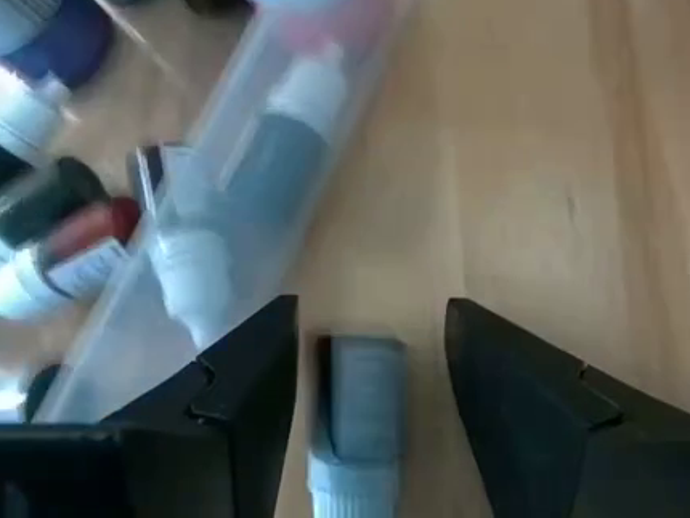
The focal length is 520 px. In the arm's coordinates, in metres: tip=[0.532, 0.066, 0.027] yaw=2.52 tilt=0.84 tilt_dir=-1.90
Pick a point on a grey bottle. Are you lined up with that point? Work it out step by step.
Grey bottle: at (358, 424)
Spot straight below the gripper: (388, 332)
Offset right in the image ≈ -0.007 m
Offset up in the image ≈ -0.020 m
Image right, in the arm's axes = (cos(yaw), sin(yaw)) = (cos(2.52), sin(2.52)) = (-0.813, 0.582)
Image up, in the arm's axes = (-sin(yaw), cos(yaw)) = (-0.582, -0.813)
Move = offset right × image right + offset up × image up = -0.007 × (-0.813, 0.582) + (-0.020) × (-0.582, -0.813) = (0.017, 0.012) m
Target = tip + move = (0.532, 0.066) + (0.017, 0.012) = (0.549, 0.078) m
Distance to move = √(0.017² + 0.012²) = 0.021 m
Lined up (within 0.02 m)? 0.021 ≥ 0.02, so no
